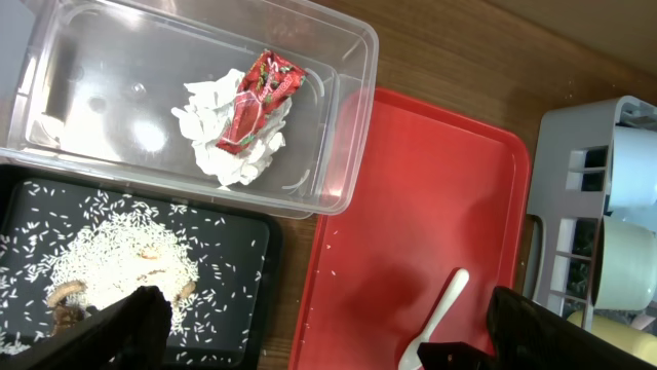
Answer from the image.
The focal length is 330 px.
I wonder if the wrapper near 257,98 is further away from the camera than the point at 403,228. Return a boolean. False
